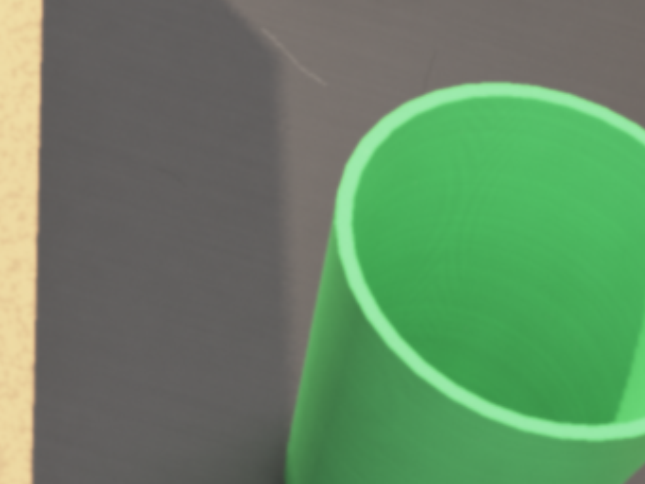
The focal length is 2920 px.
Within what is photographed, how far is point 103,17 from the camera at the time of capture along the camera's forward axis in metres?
0.70

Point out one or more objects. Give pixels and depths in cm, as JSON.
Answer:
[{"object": "cup", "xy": [519, 312], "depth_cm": 63.8}]

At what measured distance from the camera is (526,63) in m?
0.73

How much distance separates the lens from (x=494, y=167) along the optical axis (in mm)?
612

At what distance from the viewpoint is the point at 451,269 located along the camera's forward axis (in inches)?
24.88

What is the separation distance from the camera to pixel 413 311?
63.9 cm
